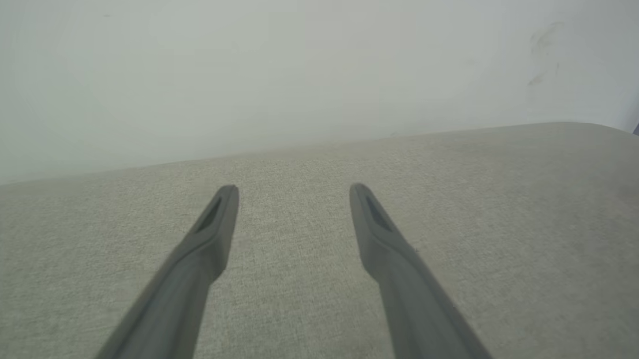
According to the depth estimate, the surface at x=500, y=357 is fifteen centimetres from the camera.
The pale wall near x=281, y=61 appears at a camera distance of forty-nine centimetres.
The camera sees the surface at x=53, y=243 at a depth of twenty-one centimetres.
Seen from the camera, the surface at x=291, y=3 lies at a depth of forty-four centimetres.
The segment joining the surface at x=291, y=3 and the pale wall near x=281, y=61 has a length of nine centimetres.
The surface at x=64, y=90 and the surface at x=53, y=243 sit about thirty-five centimetres from each other.
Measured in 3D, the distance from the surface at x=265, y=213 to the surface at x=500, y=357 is eighteen centimetres.
